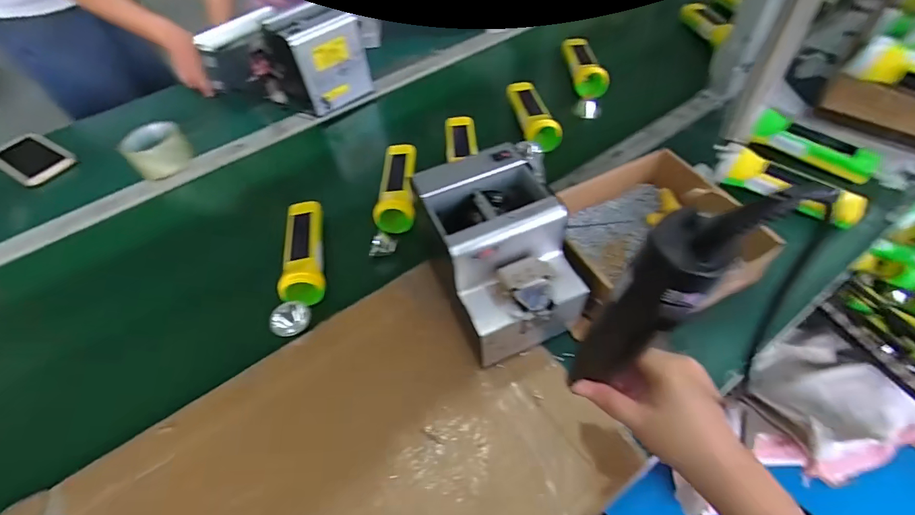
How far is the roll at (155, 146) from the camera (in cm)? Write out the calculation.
Endpoints: (132, 167), (183, 133)
Physical size ≈ 10.7 cm
Size in pixels = √((183 - 132)² + (167 - 133)²) = 61 px
Focal length ≈ 440 px
Depth = focal length · physical size / size in pixels = 440 · 10.7 / 61 = 77.2 cm
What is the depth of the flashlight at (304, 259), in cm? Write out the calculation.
Endpoints: (308, 201), (308, 306)
Physical size ≈ 14.2 cm
Size in pixels = 306 - 201 = 105 px
Depth = focal length · physical size / size in pixels = 440 · 14.2 / 105 = 59.5 cm
